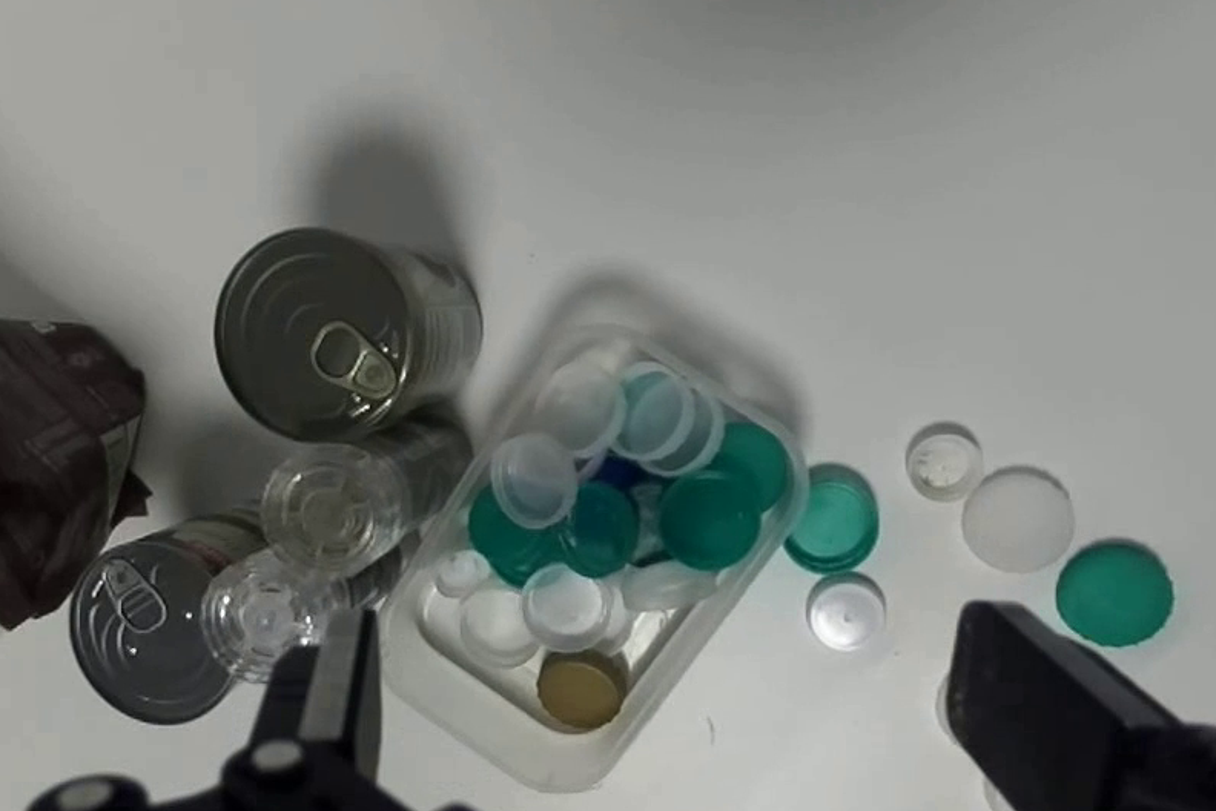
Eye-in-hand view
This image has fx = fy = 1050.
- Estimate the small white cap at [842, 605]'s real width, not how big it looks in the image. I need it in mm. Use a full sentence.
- To grasp the small white cap at [842, 605], the gripper must open about 31 mm.
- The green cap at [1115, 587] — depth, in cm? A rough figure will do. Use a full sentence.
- The z-distance from the camera to the green cap at [1115, 587] is 41 cm.
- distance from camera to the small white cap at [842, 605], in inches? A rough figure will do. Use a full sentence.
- From the viewpoint of this photo, the small white cap at [842, 605] is 17 in away.
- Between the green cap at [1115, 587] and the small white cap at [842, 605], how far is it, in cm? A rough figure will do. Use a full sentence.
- The Euclidean distance from the small white cap at [842, 605] to the green cap at [1115, 587] measures 10 cm.
